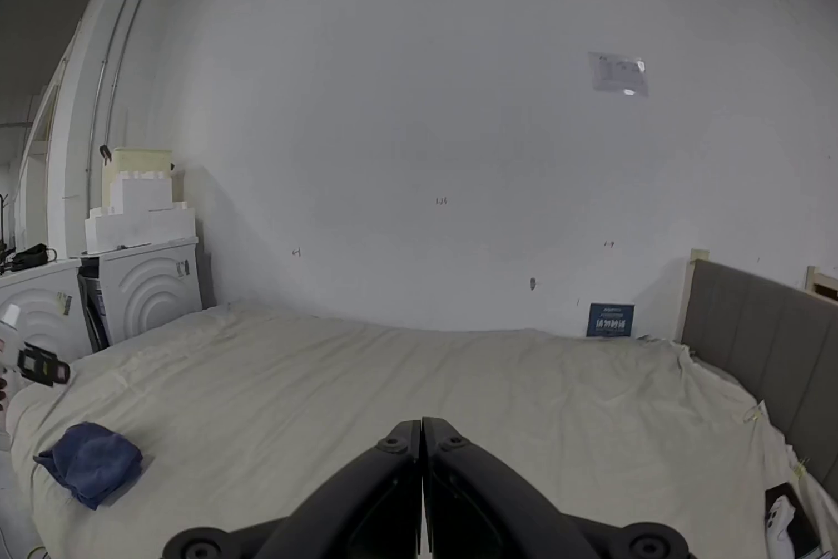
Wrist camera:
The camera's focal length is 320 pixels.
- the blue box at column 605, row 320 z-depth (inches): 41.2
